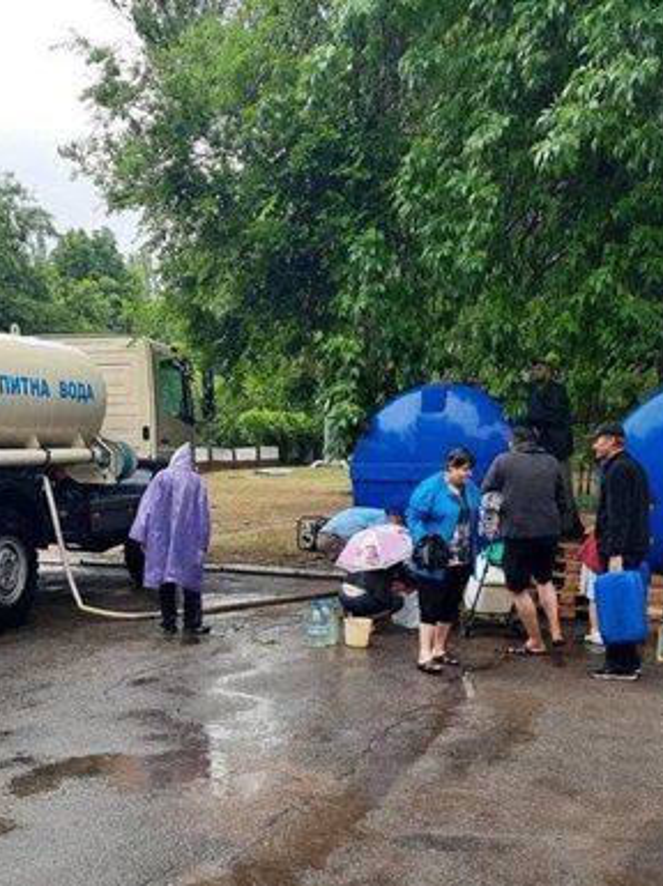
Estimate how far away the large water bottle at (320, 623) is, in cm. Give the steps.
Edge pixels: (322, 599), (322, 647)
Physical size ≈ 39.8 cm
Apparent size = 647 − 599 = 48 px
Focal length ≈ 1120 px
Distance = focal length × physical size / apparent size = 1120 × 39.8 / 48 = 928.7 cm
